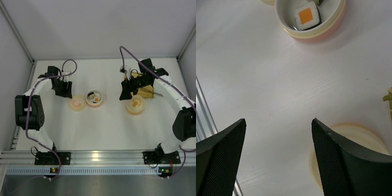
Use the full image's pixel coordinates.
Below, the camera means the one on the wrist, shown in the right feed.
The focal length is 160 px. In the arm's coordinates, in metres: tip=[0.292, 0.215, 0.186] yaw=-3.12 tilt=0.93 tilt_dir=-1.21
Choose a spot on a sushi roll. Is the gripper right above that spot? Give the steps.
Sushi roll: pixel (306, 15)
Spot straight below the gripper: (315, 108)
Gap right in the picture ≈ -0.006 m
Gap up in the picture ≈ 0.160 m
Picture right, in the arm's axes = (cos(yaw), sin(yaw)) = (cos(-3.12), sin(-3.12)) = (-1.000, -0.022)
Picture up, in the arm's axes = (-sin(yaw), cos(yaw)) = (0.022, -1.000)
Move = gap right × picture right + gap up × picture up = -0.006 × (-1.000, -0.022) + 0.160 × (0.022, -1.000) = (0.010, -0.160) m
Target = tip + move = (0.292, 0.215) + (0.010, -0.160) = (0.302, 0.055) m
Distance to move = √(0.010² + (-0.160)²) = 0.160 m
Lined up (within 0.02 m)? 0.160 ≥ 0.02, so no
